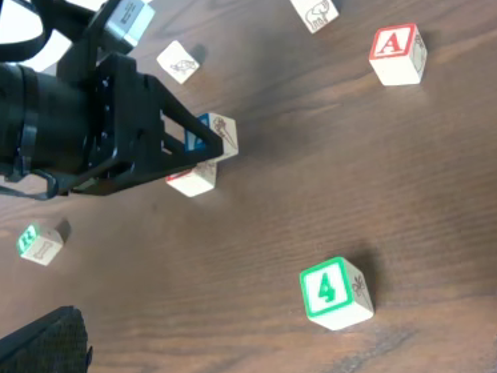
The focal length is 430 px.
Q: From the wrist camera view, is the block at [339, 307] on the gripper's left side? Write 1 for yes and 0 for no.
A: 0
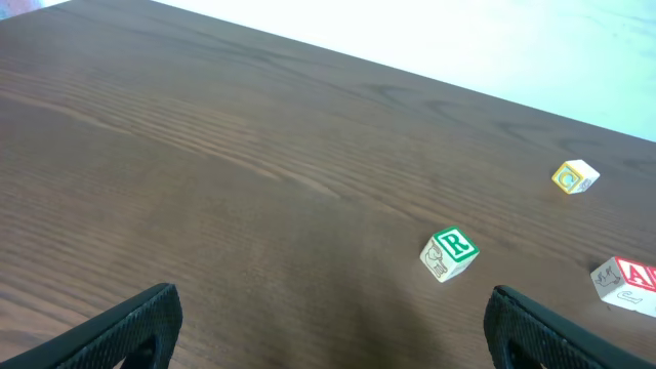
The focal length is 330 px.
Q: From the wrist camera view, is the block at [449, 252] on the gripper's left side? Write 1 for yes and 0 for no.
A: 0
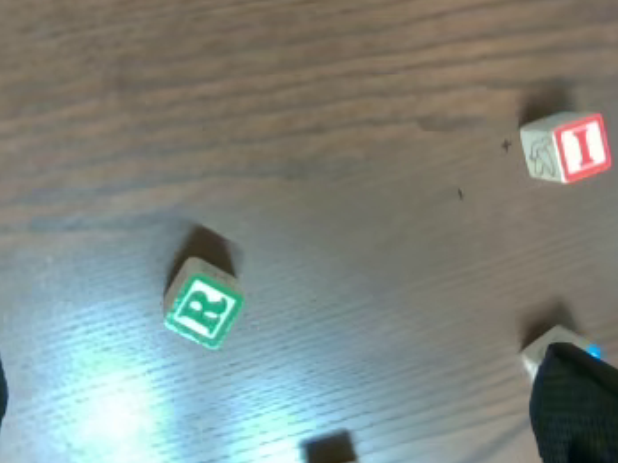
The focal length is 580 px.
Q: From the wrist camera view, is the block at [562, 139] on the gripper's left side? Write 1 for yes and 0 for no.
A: 0
